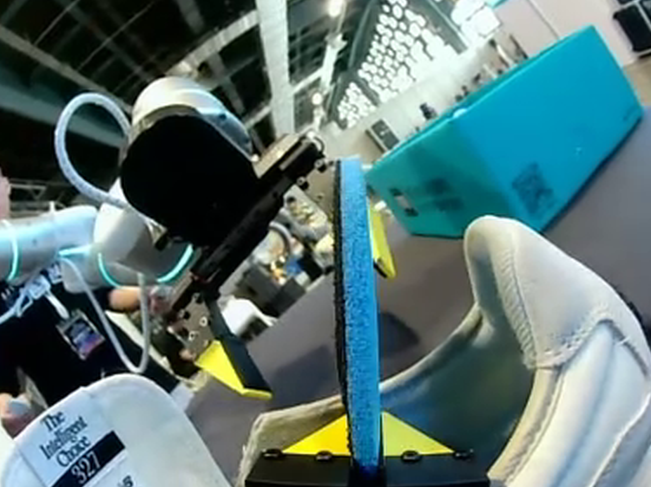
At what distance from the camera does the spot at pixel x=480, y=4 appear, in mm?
Looks like 5105 millimeters.
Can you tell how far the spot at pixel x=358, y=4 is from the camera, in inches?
About 259.6 inches from the camera.
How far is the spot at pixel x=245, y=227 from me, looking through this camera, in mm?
225 millimeters, roughly.
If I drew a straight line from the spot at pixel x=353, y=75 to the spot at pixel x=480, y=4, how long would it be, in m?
3.215 meters
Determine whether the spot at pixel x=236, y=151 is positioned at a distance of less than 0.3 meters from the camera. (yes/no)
Yes
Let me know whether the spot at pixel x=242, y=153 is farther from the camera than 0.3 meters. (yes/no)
No
